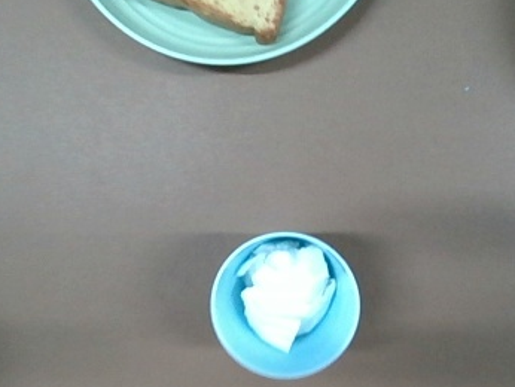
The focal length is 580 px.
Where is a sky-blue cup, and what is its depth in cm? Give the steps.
Pixel: (316, 349)
Endpoints: (210, 305), (359, 305)
Size in pixels = 359 - 210 = 149 px
Actual size ≈ 8.2 cm
Depth = focal length · actual size / size in pixels = 580 · 8.2 / 149 = 31.9 cm
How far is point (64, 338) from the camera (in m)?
0.395
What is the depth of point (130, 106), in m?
0.366
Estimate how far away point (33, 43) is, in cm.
36.3
